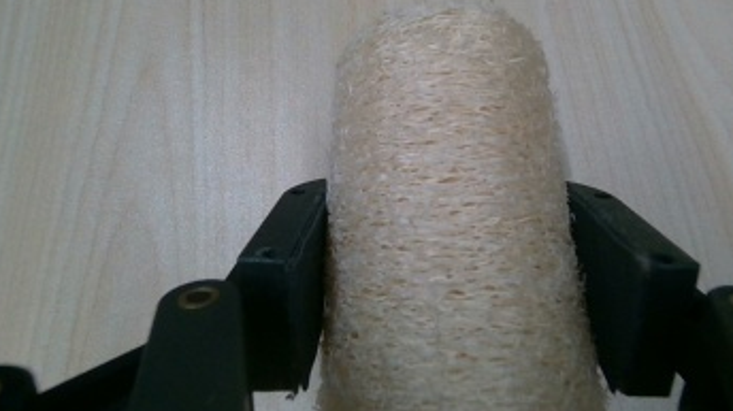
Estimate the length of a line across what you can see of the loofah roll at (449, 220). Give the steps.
True size ≈ 3.8 cm
Endpoints: (331, 220), (567, 220)
Size in pixels = 567 - 331 = 236 px
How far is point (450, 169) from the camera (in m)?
0.07
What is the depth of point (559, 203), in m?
0.07
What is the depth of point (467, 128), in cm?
6.9
